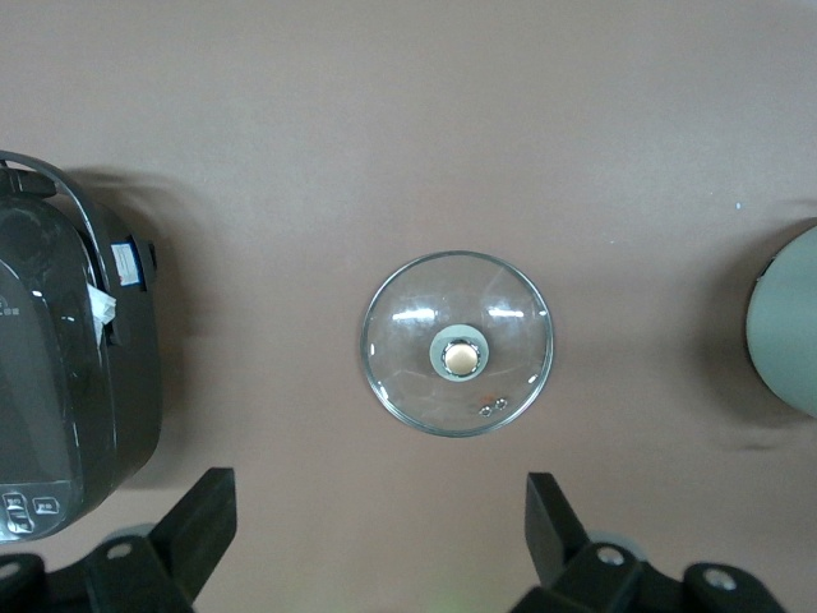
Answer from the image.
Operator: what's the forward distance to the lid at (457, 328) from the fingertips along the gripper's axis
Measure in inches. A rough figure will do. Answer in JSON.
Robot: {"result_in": 17}
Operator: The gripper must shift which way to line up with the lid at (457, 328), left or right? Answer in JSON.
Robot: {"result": "right"}
